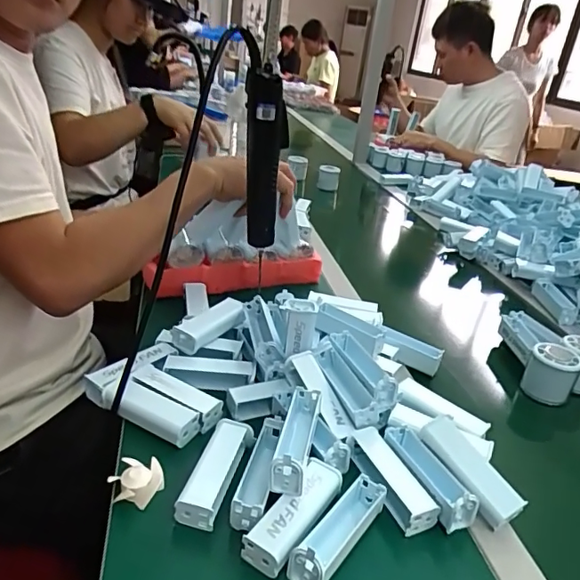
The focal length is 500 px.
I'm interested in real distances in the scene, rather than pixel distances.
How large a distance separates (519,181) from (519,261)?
44.1 cm

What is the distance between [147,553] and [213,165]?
1.502 ft

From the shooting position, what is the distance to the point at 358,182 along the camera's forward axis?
1.893 meters

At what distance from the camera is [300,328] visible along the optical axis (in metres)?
0.558

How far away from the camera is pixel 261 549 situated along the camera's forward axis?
375 mm

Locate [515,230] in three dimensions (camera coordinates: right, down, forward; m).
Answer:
(0.471, -0.124, 1.052)

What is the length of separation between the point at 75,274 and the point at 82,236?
0.044 meters

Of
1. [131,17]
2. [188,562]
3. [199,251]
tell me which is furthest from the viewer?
[131,17]

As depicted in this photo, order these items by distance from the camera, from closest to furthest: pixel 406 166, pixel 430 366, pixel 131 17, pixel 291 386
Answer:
pixel 291 386 < pixel 430 366 < pixel 131 17 < pixel 406 166

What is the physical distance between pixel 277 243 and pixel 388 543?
523 millimetres

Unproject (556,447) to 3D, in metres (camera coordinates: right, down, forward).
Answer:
(0.511, 0.301, 0.965)

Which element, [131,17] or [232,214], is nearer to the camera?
[232,214]

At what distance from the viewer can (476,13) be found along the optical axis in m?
1.750

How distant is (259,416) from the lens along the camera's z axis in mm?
527

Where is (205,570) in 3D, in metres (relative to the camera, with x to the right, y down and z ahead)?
(-0.065, 0.217, 0.389)

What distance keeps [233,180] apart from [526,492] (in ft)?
2.815

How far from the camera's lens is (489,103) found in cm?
180.9

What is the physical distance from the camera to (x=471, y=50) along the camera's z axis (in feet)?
5.621

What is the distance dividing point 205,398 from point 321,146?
1.710 meters

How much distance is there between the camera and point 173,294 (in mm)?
734

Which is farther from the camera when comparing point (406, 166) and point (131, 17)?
point (406, 166)

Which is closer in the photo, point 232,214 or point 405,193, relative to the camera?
point 232,214

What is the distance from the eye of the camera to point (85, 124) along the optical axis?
1060mm
